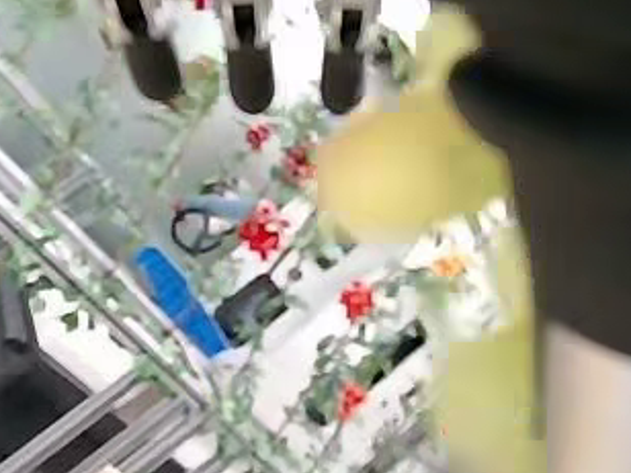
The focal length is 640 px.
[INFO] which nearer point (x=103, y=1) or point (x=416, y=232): point (x=416, y=232)
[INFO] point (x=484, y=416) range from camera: 10.7 centimetres
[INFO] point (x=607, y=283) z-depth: 6.5 centimetres
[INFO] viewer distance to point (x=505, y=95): 6.4 centimetres
